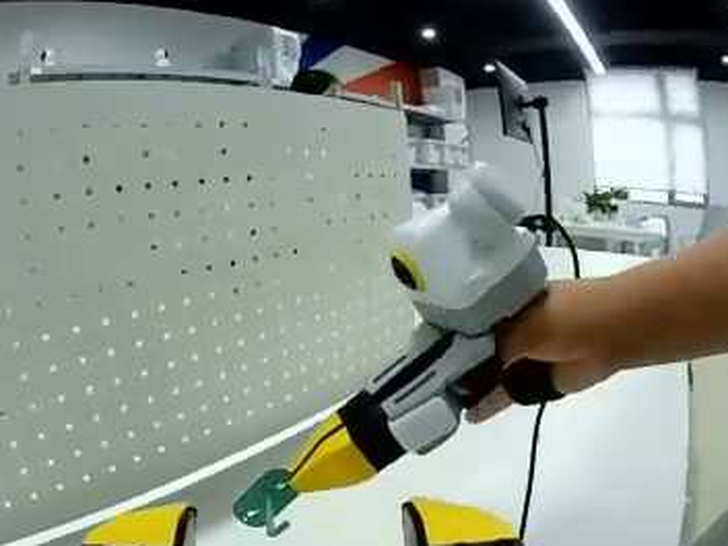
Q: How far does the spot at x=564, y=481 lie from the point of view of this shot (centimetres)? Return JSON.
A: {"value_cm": 35.1}
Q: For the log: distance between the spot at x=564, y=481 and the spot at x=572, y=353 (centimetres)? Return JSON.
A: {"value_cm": 21.0}
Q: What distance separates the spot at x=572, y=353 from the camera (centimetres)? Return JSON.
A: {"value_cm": 22.4}
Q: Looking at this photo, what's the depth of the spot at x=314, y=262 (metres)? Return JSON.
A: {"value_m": 0.469}
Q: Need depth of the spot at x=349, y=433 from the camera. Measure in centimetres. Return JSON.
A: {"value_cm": 21.5}
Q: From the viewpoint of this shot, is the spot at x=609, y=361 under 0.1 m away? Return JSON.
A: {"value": false}
